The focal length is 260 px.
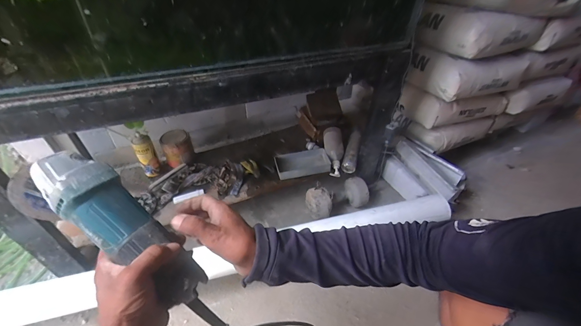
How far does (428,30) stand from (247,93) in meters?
0.70

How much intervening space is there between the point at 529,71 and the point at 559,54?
0.13 metres

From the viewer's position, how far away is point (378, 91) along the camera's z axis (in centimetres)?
82.6

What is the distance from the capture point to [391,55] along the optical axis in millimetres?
743

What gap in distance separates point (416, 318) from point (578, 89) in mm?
1682

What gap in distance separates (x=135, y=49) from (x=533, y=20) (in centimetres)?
113.6

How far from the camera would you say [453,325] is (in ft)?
1.31

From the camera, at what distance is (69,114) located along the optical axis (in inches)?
20.67

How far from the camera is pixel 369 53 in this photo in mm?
710

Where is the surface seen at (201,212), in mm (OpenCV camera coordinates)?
(-134, 74, 393)

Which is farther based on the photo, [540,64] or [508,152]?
[508,152]

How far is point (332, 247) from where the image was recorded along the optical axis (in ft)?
1.12

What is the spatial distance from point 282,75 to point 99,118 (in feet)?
1.37

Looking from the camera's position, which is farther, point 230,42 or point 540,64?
point 540,64

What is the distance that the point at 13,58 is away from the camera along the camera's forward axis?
44.8cm

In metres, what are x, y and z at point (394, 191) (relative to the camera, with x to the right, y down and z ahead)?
(0.419, 0.114, 1.058)

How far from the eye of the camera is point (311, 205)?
3.008 ft

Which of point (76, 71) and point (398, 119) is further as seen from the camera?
point (398, 119)

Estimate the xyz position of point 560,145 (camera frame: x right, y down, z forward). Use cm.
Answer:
(133.8, -8.9, 129.7)

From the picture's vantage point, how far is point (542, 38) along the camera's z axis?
0.91m

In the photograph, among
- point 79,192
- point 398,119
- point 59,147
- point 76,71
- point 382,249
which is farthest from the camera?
point 398,119

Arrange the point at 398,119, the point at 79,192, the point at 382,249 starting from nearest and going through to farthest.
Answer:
the point at 79,192 < the point at 382,249 < the point at 398,119

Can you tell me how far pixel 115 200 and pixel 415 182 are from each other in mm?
944
